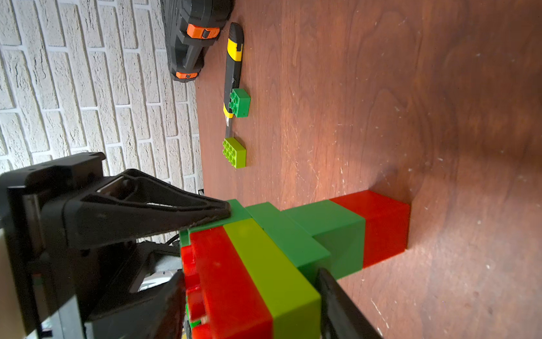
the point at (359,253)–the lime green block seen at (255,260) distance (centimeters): 7.3
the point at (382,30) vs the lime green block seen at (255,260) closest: lime green block seen at (255,260)
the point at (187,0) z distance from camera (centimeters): 30.0
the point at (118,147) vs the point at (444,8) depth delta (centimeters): 53.9
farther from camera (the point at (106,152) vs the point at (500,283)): point at (106,152)
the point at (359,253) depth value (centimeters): 13.6
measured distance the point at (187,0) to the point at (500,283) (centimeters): 40.9
